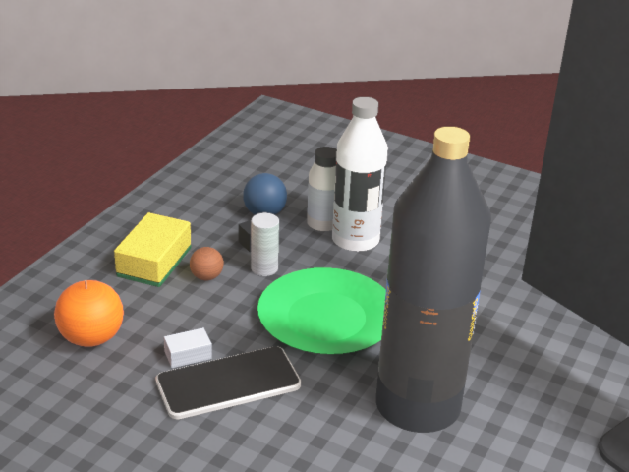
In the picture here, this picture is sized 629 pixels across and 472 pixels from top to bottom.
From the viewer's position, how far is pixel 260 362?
109.8 centimetres

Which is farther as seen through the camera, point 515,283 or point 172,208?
point 172,208

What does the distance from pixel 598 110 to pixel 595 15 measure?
0.293 ft

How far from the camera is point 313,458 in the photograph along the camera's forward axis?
99.8 cm

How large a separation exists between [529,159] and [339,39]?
0.83 meters

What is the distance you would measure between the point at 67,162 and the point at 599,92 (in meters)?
2.51

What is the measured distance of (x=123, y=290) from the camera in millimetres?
1205

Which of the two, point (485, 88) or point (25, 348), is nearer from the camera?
point (25, 348)

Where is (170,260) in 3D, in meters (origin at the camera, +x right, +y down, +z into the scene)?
(-0.170, 0.028, 1.224)

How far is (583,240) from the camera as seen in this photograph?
104.0 cm

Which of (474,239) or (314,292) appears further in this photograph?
(314,292)

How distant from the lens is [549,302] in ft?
3.99

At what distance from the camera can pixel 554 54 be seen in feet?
12.76

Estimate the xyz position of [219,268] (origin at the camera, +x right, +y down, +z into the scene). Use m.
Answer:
(-0.111, 0.038, 1.212)

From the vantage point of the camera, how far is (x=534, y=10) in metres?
3.77

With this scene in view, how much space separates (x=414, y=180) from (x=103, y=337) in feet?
1.28

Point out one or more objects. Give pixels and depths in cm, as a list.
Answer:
- ball (264, 194): 130.8 cm
- bottle (432, 289): 93.4 cm

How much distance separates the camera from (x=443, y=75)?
385.7 centimetres
